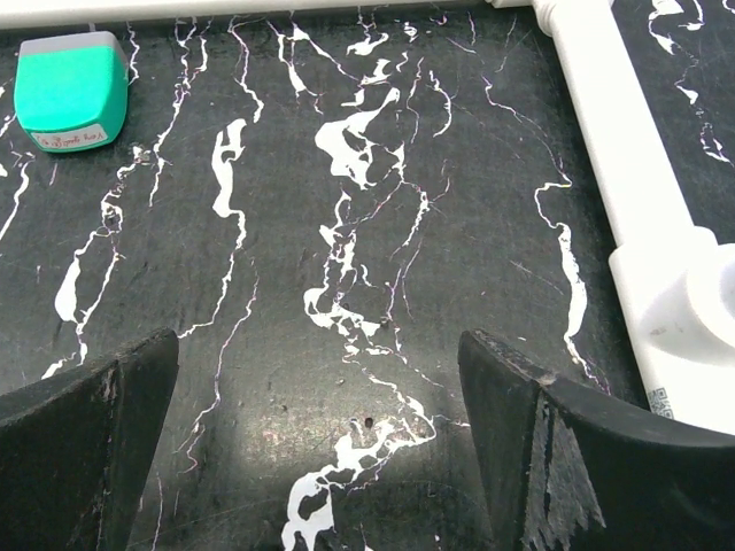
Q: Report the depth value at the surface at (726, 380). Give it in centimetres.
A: That's 15.3 cm.
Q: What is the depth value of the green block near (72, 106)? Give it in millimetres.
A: About 204 mm.
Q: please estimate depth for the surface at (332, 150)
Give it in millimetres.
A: Its depth is about 220 mm.
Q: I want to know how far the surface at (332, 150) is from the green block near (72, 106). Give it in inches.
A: Approximately 4.4 in.
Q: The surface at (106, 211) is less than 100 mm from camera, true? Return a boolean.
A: False
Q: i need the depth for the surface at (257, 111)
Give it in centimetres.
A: Around 22.9 cm.
